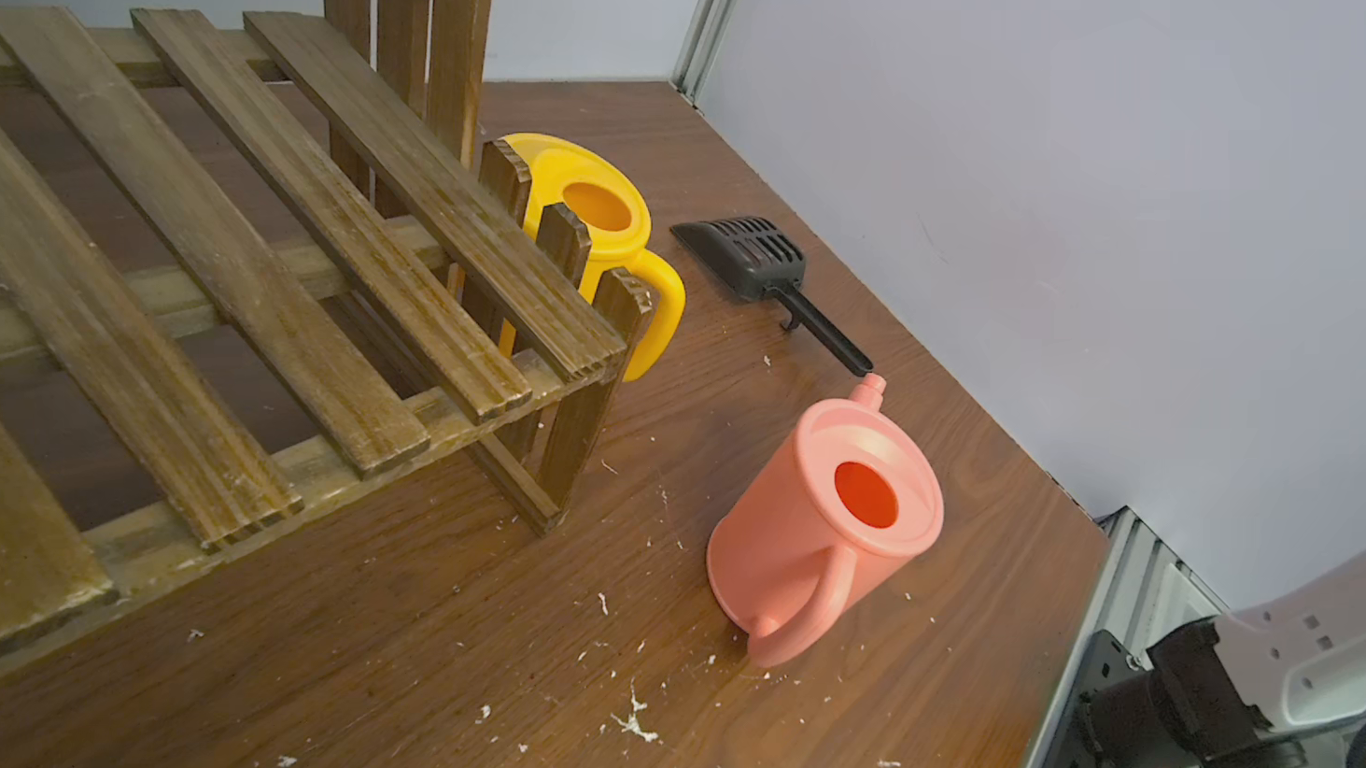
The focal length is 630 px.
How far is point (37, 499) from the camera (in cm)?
15.7
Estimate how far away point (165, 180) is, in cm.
21.3
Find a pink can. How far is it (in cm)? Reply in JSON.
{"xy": [837, 512], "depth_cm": 31.9}
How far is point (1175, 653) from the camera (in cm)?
38.5
